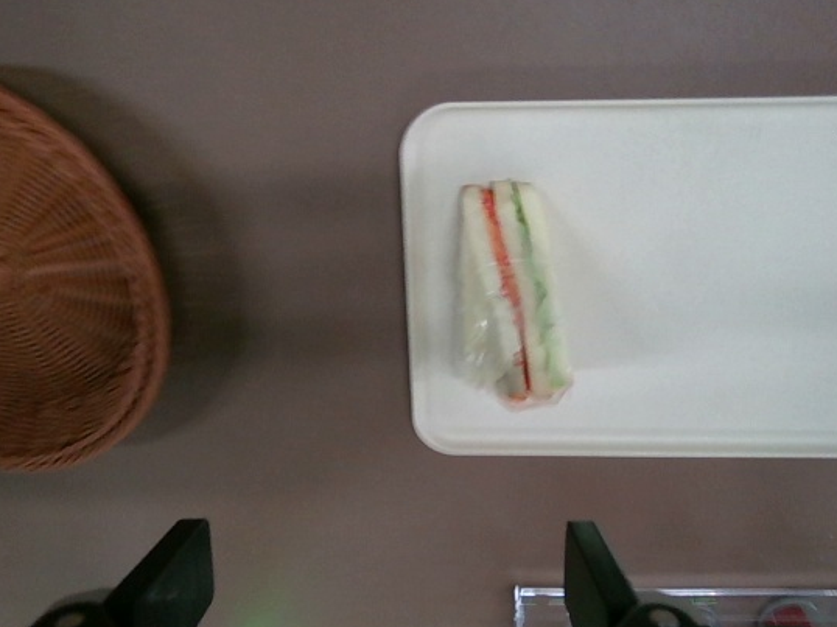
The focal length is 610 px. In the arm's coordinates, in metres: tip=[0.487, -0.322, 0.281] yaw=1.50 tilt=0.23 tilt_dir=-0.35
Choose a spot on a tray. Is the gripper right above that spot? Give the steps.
Tray: at (742, 240)
Going straight down, the gripper lands at: (444, 255)
Error right in the image: about 0.204 m
Error up in the image: about 0.011 m
Image right, in the arm's axes = (cos(yaw), sin(yaw)) = (cos(1.50), sin(1.50)) = (0.071, 0.997)
Image up, in the arm's axes = (-sin(yaw), cos(yaw)) = (-0.997, 0.071)
Move = error right * image right + error up * image up = 0.204 * (0.071, 0.997) + 0.011 * (-0.997, 0.071) = (0.004, 0.204) m
New position = tip + move = (0.487, -0.322) + (0.004, 0.204) = (0.491, -0.118) m
Length of the move = sqrt(0.004^2 + 0.204^2) = 0.204 m
Lined up (within 0.02 m)? 0.204 >= 0.02, so no
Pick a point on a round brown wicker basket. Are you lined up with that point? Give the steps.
Round brown wicker basket: at (52, 304)
Going straight down, the gripper lands at: (444, 255)
Error right in the image: about -0.292 m
Error up in the image: about -0.036 m
Image right, in the arm's axes = (cos(yaw), sin(yaw)) = (cos(1.50), sin(1.50)) = (0.071, 0.997)
Image up, in the arm's axes = (-sin(yaw), cos(yaw)) = (-0.997, 0.071)
Move = error right * image right + error up * image up = -0.292 * (0.071, 0.997) + (-0.036) * (-0.997, 0.071) = (0.015, -0.294) m
New position = tip + move = (0.487, -0.322) + (0.015, -0.294) = (0.502, -0.616) m
Length of the move = sqrt(0.015^2 + (-0.294)^2) = 0.294 m
Lined up (within 0.02 m)? 0.294 >= 0.02, so no
